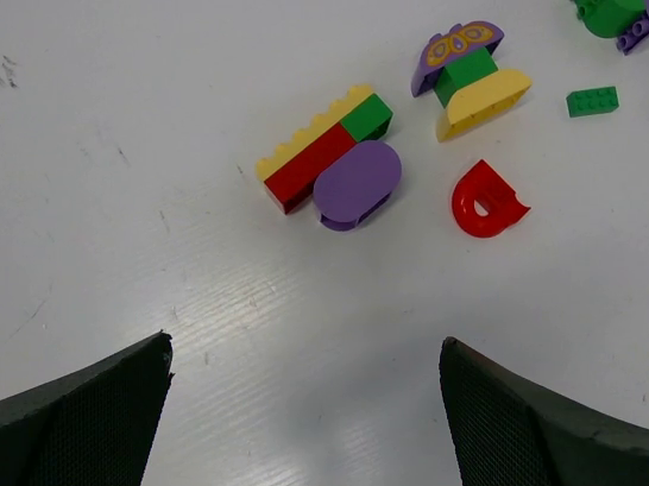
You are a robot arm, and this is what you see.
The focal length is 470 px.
- Which way to the green plastic block located at (591, 101) from the tool tip, left or right?
- Right.
- aligned with the yellow lego brick located at (359, 94) within 0.8 inches?
- No.
- What's the approach distance from the fingertips to the green plastic block located at (591, 101)?
- Roughly 9.3 inches.
- If we only count the gripper's forward direction, how far is the yellow lego brick located at (359, 94) from the fingertips?
- Roughly 8.4 inches.
